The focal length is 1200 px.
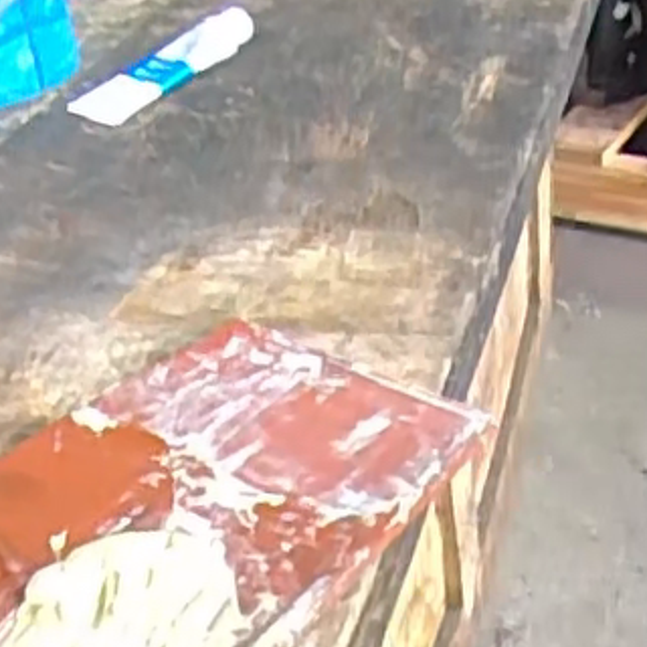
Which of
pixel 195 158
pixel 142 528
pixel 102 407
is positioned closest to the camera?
pixel 142 528

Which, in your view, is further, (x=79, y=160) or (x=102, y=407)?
(x=79, y=160)

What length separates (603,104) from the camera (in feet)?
5.310

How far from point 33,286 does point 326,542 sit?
0.272 meters

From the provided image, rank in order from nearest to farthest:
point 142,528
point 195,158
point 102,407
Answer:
point 142,528 → point 102,407 → point 195,158

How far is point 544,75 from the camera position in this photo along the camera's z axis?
2.710ft

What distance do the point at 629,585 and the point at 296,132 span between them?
0.554 meters

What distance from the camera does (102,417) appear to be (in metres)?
0.549

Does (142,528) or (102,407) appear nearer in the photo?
(142,528)

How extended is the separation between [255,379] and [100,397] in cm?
7.2

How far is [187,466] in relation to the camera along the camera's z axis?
0.518 m

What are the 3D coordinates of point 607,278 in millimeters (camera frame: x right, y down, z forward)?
(355, -57, 1480)

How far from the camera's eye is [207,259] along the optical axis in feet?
2.200

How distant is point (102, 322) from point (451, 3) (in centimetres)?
48.5

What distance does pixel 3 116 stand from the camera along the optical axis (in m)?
0.869

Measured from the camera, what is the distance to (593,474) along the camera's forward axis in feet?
3.990

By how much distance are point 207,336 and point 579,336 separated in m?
0.863

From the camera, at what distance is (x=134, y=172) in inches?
30.21

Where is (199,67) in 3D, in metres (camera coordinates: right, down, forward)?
(-0.090, -0.187, 0.879)

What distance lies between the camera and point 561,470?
1.217 m

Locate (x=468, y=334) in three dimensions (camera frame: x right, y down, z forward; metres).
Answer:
(0.073, 0.005, 0.599)

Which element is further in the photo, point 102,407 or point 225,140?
point 225,140

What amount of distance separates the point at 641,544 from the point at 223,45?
1.979ft
